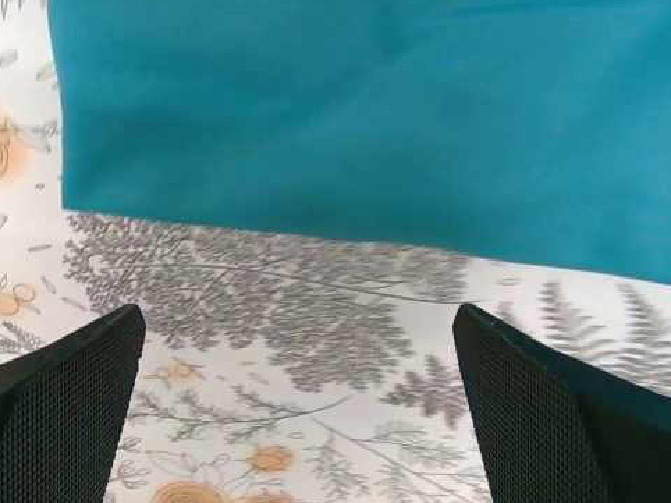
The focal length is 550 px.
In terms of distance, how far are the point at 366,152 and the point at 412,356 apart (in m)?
0.094

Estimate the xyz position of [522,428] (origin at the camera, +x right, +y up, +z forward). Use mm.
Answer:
(35, -33, 105)

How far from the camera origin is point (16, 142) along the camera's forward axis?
18.0 cm

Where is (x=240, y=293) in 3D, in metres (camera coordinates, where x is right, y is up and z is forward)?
(-0.038, -0.016, 0.215)

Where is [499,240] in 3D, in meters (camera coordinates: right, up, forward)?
(0.061, 0.004, 0.208)

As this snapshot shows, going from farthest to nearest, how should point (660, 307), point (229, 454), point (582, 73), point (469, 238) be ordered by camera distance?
point (229, 454) > point (660, 307) > point (469, 238) > point (582, 73)

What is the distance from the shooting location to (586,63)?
17.7 centimetres

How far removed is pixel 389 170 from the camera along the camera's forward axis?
192mm

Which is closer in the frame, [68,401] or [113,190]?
[68,401]

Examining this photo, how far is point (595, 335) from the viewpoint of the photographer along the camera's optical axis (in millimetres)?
235

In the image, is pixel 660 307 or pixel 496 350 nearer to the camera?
pixel 496 350

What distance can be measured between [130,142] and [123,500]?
0.640 feet

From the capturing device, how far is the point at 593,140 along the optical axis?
190 millimetres

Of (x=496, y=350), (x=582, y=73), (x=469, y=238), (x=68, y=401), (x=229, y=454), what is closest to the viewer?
(x=68, y=401)

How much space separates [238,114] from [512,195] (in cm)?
10.1

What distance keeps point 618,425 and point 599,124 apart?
0.461ft

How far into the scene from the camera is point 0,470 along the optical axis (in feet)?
0.252

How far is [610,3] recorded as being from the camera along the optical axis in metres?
0.169

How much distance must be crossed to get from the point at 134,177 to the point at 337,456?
16.3 cm

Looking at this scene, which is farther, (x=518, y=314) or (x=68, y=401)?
(x=518, y=314)

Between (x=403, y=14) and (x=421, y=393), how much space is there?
0.519 feet

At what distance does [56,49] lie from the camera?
0.163m

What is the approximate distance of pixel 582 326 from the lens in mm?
232
